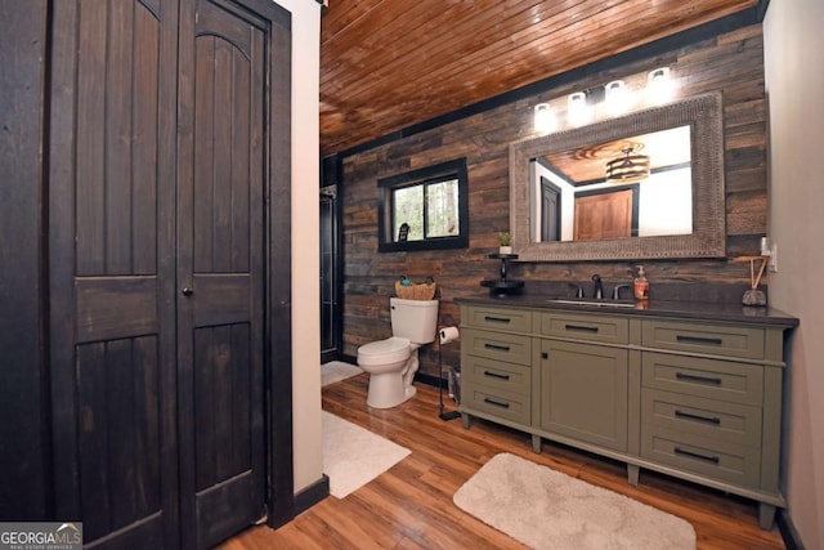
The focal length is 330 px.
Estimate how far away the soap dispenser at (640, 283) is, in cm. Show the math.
Endpoints: (639, 265), (641, 300)
True size ≈ 21.5 cm
Apparent size = √((641 - 639)² + (300 - 265)²) = 35 px
Distance = focal length · true size / apparent size = 330 · 21.5 / 35 = 202.7 cm
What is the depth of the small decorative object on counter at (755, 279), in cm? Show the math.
Endpoints: (751, 255), (751, 306)
True size ≈ 26.4 cm
Apparent size = 306 - 255 = 51 px
Distance = focal length · true size / apparent size = 330 · 26.4 / 51 = 170.8 cm
